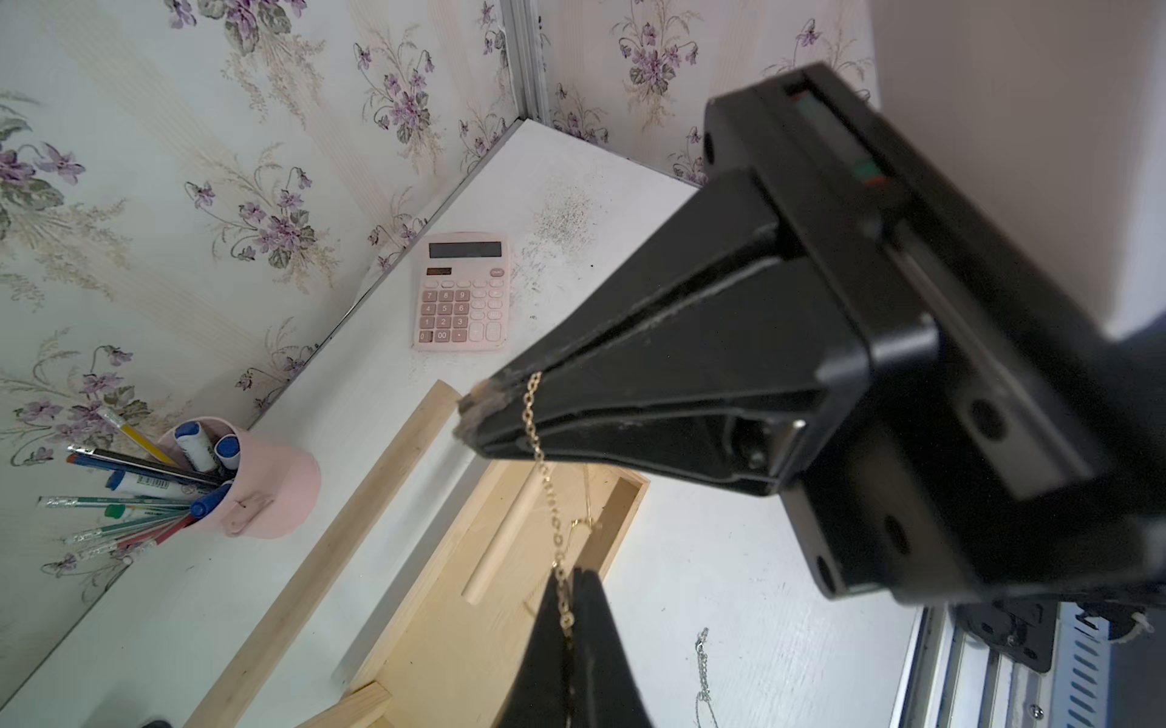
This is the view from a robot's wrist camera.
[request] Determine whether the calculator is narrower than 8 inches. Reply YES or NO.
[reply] YES
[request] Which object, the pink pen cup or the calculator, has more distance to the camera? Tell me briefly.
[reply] The calculator is farther.
